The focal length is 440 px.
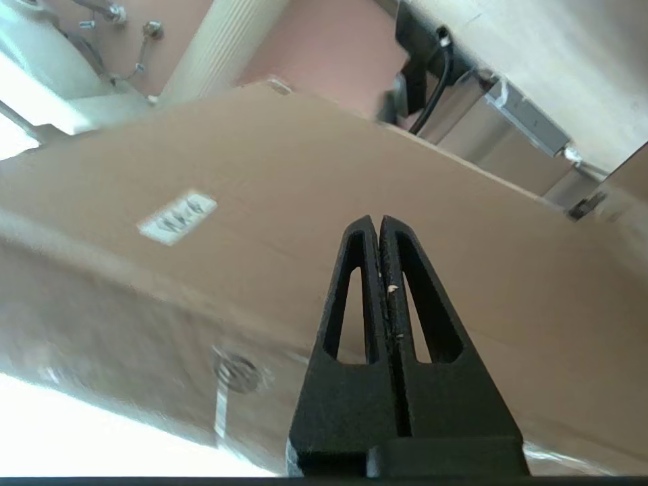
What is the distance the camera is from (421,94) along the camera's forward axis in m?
1.24

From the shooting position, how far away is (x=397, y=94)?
1254 millimetres

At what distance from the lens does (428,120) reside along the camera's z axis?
122.5cm

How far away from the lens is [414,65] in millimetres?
1197

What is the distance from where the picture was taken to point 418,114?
4.146ft

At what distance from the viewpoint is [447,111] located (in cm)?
117.9

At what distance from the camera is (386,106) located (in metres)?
1.29

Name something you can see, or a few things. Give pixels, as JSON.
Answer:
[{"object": "white label", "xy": [177, 218]}]
